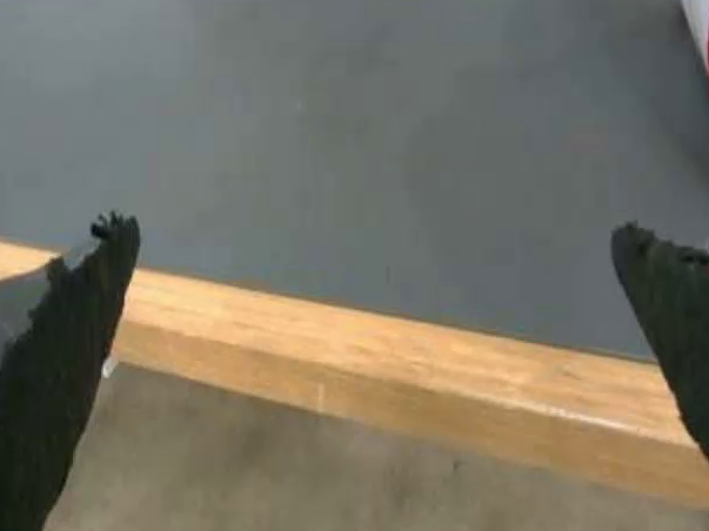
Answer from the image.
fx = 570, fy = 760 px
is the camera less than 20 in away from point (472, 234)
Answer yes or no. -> Yes.
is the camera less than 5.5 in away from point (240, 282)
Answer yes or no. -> No.
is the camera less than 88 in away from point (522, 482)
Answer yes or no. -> Yes.
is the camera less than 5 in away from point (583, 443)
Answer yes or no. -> No.
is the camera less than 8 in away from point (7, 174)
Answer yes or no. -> No.
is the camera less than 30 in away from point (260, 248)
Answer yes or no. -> Yes.
